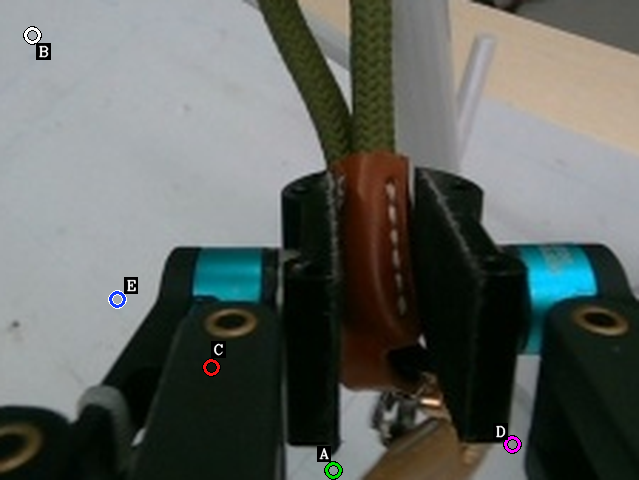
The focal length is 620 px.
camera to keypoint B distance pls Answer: ~453 millimetres
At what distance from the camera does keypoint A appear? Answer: ~252 millimetres
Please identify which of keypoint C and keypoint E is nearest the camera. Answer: keypoint C
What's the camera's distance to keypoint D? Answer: ~242 millimetres
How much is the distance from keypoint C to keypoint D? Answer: ~209 millimetres
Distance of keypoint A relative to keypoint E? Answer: ~140 millimetres
